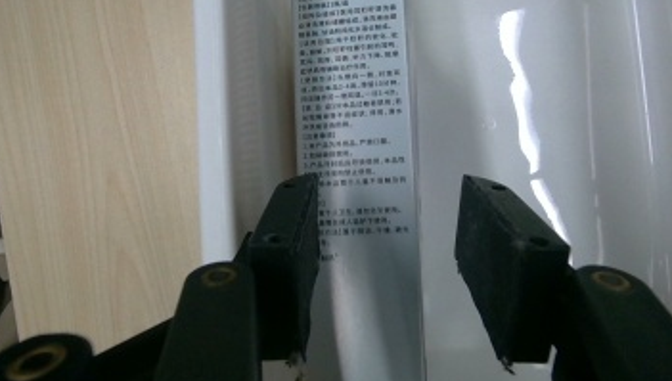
How far is the spot at (x=642, y=131) from where the picture was taken, in centimeters? Just the number. 19.6
How far does the spot at (x=494, y=322) lie from the point of view of this shot, in centimeters? Just the number. 7.8
Are the camera and the spot at (x=115, y=50) separated by more than 9.8 cm? yes
For this image, determine the depth of the spot at (x=450, y=98). Answer in centimeters. Just the number. 20.9
